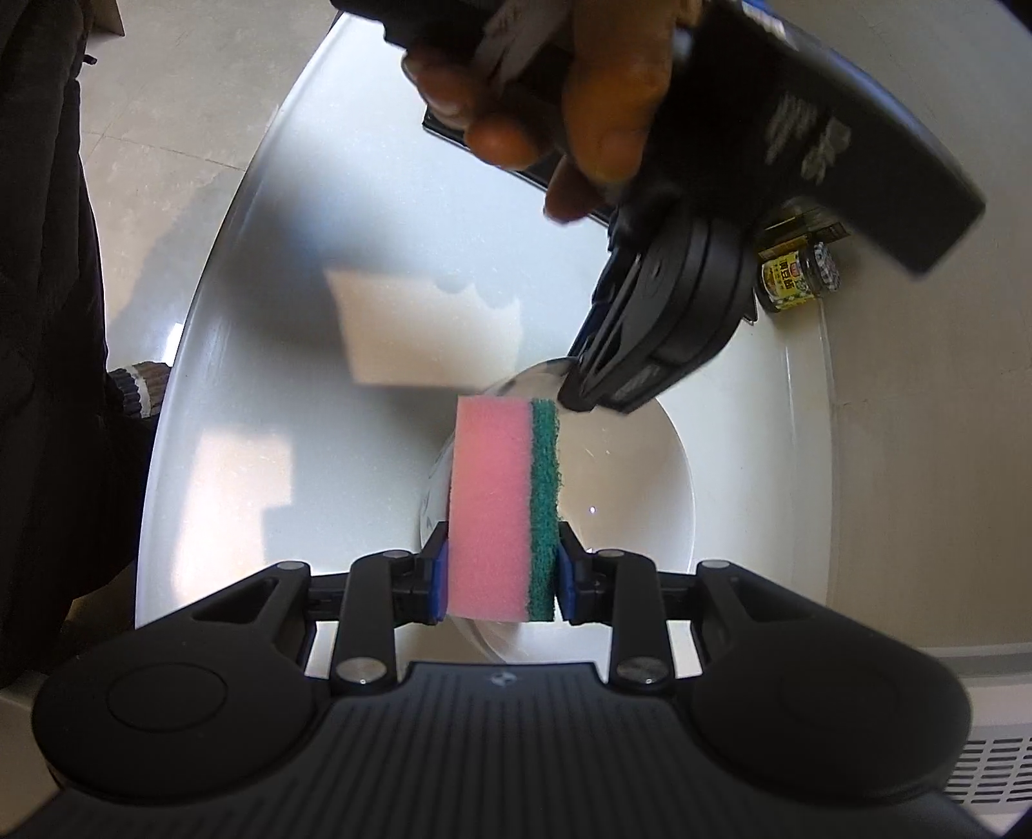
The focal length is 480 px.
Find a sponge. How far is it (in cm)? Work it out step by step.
Position in the image: (503, 519)
Edge pixels: (449, 507), (556, 510)
Size in pixels = √((556 − 449)² + (510 − 507)²) = 107 px
Real size ≈ 2.8 cm
Depth = focal length × real size ÷ size in pixels = 480 × 2.8 ÷ 107 = 12.6 cm
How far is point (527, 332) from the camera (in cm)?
30.0
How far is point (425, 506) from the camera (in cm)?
24.5
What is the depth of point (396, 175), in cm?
26.4
